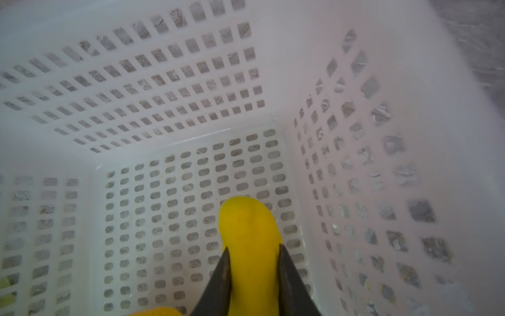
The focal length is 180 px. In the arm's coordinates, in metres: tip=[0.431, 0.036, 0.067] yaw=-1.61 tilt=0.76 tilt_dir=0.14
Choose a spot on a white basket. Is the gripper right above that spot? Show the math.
White basket: at (163, 82)
Where the gripper would land: (251, 255)
Gap right in the picture ≈ -0.056 m
Gap up in the picture ≈ 0.098 m
Picture right, in the arm's axes = (cos(yaw), sin(yaw)) = (cos(-1.61), sin(-1.61)) = (-0.039, -0.999)
Picture up, in the arm's axes = (-sin(yaw), cos(yaw)) = (0.999, -0.039)
Move = gap right * picture right + gap up * picture up = -0.056 * (-0.039, -0.999) + 0.098 * (0.999, -0.039) = (0.100, 0.052) m
Target = tip + move = (0.431, 0.036) + (0.100, 0.052) = (0.531, 0.088) m
Distance to move = sqrt(0.100^2 + 0.052^2) = 0.113 m
Lined up (within 0.02 m)? 0.113 >= 0.02, so no
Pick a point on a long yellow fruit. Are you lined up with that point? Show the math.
Long yellow fruit: at (250, 227)
Where the gripper would land: (251, 255)
Gap right in the picture ≈ 0.002 m
Gap up in the picture ≈ 0.015 m
Picture right, in the arm's axes = (cos(yaw), sin(yaw)) = (cos(-1.61), sin(-1.61)) = (-0.039, -0.999)
Picture up, in the arm's axes = (-sin(yaw), cos(yaw)) = (0.999, -0.039)
Move = gap right * picture right + gap up * picture up = 0.002 * (-0.039, -0.999) + 0.015 * (0.999, -0.039) = (0.015, -0.003) m
Target = tip + move = (0.431, 0.036) + (0.015, -0.003) = (0.446, 0.033) m
Distance to move = sqrt(0.015^2 + (-0.003)^2) = 0.015 m
Lined up (within 0.02 m)? 0.015 < 0.02, so yes
